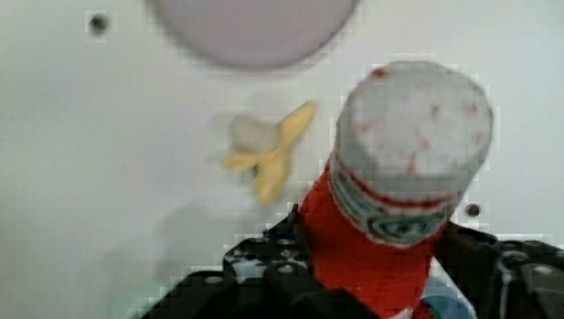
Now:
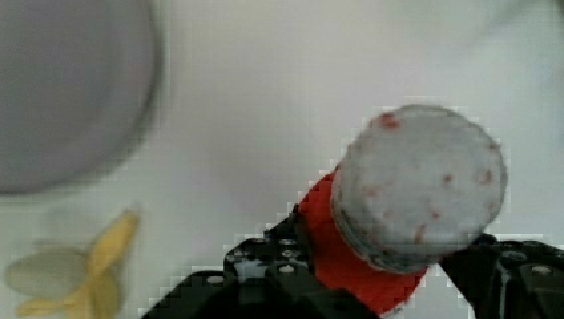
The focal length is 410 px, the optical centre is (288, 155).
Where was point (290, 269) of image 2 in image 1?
on the gripper
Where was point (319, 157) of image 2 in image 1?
[143, 237]
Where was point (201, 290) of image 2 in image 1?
on the gripper
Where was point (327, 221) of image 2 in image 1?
moved
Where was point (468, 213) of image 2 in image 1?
moved
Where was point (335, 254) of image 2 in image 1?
moved
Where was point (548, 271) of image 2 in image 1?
on the gripper
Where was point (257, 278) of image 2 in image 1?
on the gripper
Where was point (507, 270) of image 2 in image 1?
on the gripper
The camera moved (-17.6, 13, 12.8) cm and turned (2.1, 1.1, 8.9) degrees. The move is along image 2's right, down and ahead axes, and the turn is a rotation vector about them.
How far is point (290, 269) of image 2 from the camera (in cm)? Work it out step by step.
Match in image 1: it moves with the camera, so can't triangulate
Estimated depth: about 11.0 cm
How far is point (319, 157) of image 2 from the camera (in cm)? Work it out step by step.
Match in image 1: (143, 237)
Lens distortion: small
With the camera's turn undone = (143, 237) rotated by (-2.1, -1.1, -8.9) degrees = (149, 276)
Parallax in x = 149 - 319 = -170 px
Pixels from centre = 149 - 288 = -139 px
Depth = (focal length * move right - pixels from centre * move ahead) / parallax = (410 * (-17.6) - (-139) * 12.8) / (-170) = (-7216 - (-1779.2)) / (-170) = -5436.8 / (-170) = 32.0 cm
